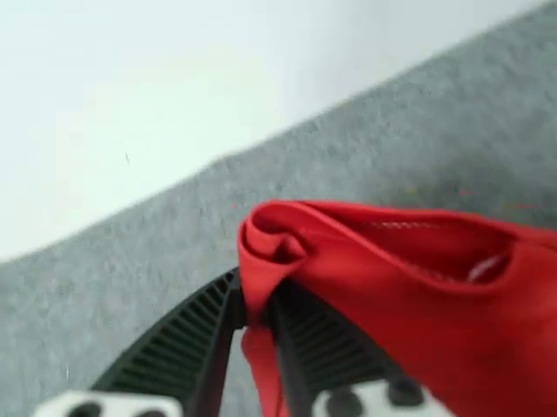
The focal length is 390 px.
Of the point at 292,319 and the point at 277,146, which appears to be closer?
the point at 292,319

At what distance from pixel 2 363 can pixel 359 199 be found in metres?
0.358

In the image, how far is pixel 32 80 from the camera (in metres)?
0.292

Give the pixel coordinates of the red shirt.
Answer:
(383, 270)

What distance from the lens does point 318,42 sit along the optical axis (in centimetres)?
31.4

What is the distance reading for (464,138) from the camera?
0.280 m

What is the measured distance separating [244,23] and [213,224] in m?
0.161

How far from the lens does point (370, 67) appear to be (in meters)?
0.335

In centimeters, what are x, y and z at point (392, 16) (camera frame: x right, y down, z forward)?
(9.1, -15.1, 30.9)

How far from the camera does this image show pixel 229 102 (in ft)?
1.117

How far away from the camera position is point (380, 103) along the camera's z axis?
325 mm

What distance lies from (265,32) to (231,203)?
0.456 feet

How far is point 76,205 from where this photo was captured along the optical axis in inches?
15.79

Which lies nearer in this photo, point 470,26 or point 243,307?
point 243,307

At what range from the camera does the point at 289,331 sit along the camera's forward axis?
10.1cm

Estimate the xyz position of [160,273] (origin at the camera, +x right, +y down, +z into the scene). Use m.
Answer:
(-0.100, 0.055, 0.336)

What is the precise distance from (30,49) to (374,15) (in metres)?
0.252
